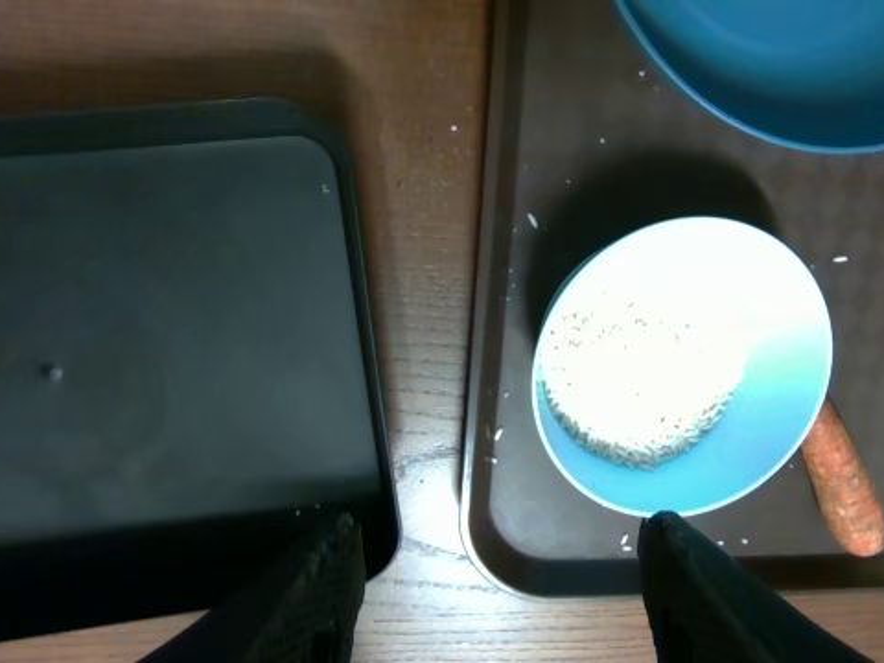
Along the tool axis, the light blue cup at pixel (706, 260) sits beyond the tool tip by 6.3in.
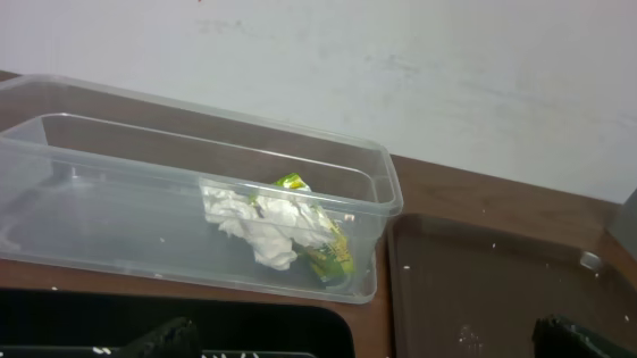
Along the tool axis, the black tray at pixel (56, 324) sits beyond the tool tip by 3.9in.
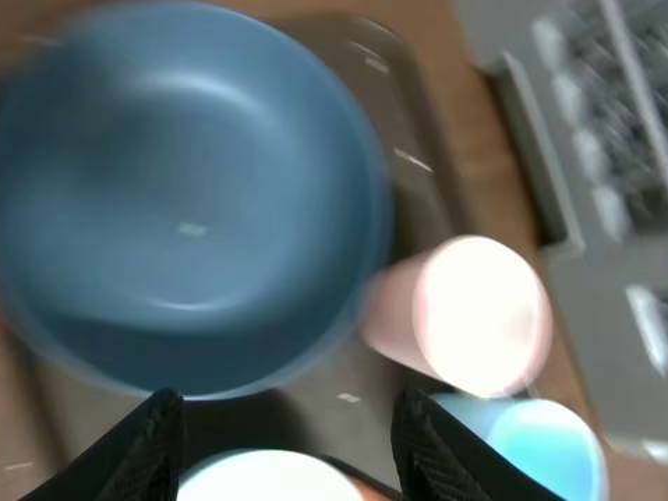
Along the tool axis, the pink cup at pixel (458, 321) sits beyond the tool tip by 4.6in.
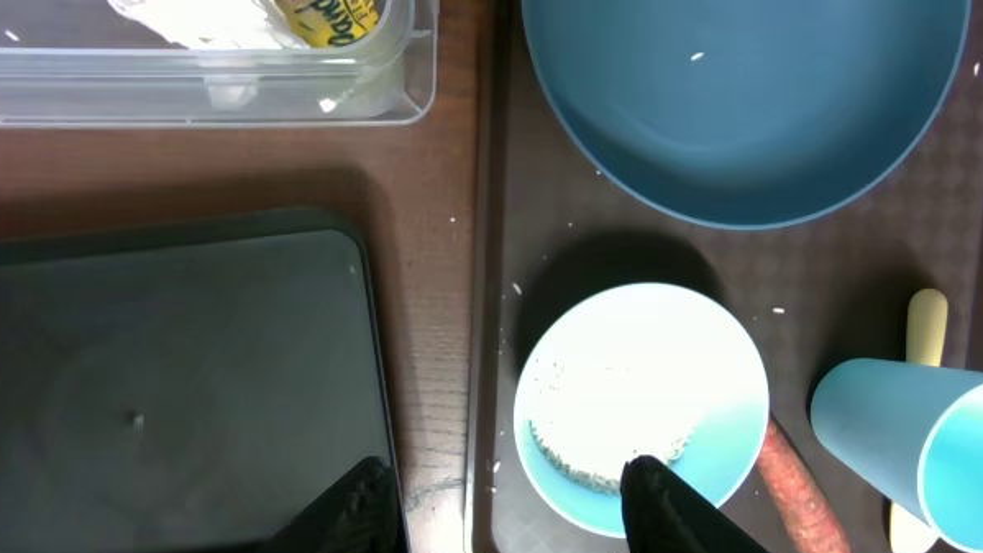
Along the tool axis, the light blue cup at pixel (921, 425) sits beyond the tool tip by 4.0in.
